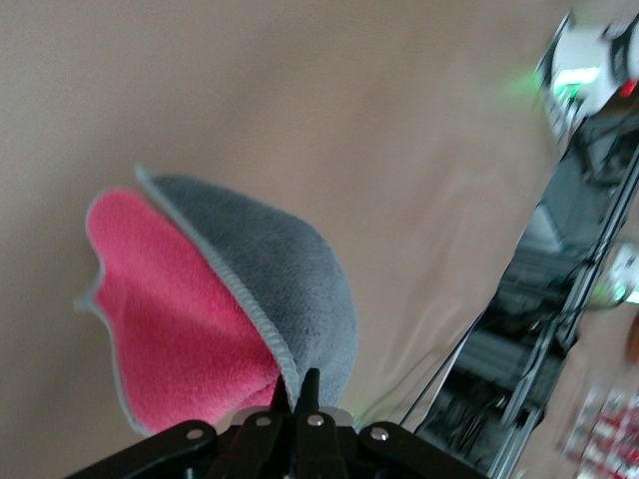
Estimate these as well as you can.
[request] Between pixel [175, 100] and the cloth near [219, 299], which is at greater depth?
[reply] pixel [175, 100]
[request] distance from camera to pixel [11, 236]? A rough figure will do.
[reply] approx. 0.36 m
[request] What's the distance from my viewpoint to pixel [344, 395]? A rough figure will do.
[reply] approx. 0.67 m
